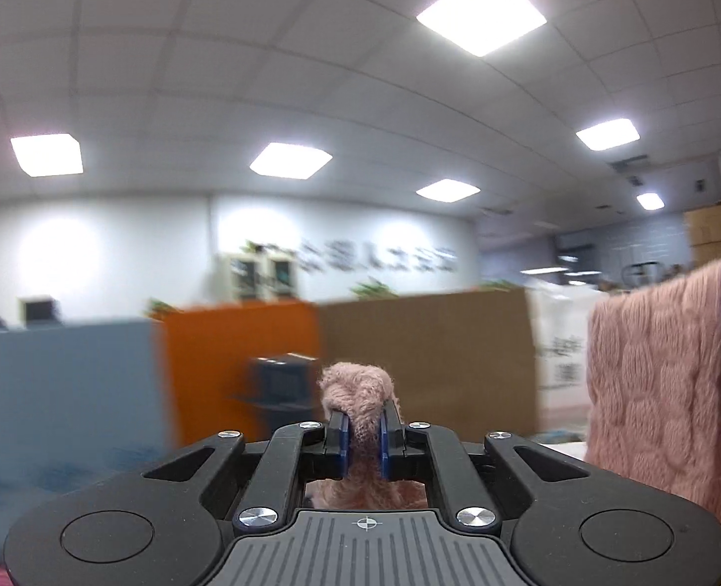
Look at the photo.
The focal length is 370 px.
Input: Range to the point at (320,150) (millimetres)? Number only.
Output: 3318
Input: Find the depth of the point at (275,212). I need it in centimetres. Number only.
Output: 421.5
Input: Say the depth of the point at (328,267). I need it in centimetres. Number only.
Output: 447.7
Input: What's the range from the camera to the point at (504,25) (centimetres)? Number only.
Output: 160.7
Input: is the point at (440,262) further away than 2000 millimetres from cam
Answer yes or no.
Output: Yes.
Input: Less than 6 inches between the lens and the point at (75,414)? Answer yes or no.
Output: No.
